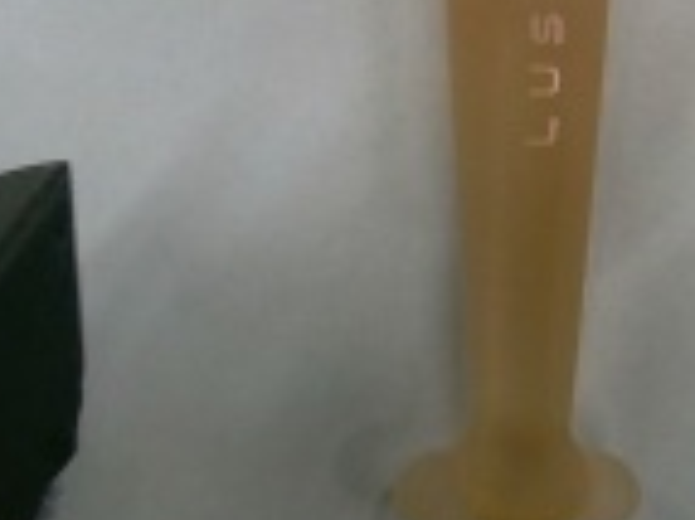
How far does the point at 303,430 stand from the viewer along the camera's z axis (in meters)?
0.126

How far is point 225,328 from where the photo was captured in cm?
12.4

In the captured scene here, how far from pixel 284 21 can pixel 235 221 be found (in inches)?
0.94

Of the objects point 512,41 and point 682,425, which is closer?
point 512,41

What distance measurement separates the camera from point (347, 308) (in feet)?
0.410

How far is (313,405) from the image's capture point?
12.6 cm

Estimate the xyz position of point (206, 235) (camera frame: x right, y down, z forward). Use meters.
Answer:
(-0.016, -0.003, 0.123)

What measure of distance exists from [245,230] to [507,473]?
40 millimetres

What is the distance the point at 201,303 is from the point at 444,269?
2.9 centimetres

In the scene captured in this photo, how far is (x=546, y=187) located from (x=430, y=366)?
0.088 feet

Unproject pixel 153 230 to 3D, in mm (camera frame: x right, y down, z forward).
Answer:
(-23, -4, 123)

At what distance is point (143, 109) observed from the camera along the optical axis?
4.78 inches

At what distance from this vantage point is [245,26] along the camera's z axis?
0.121 meters

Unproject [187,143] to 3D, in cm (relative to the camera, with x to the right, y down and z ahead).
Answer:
(-1.9, -1.4, 12.2)

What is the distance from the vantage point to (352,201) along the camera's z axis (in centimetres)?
12.4

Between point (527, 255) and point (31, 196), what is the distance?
0.175ft

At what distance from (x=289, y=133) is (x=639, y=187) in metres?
0.042

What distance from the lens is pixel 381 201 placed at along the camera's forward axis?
0.408 feet

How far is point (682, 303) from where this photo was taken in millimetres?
128
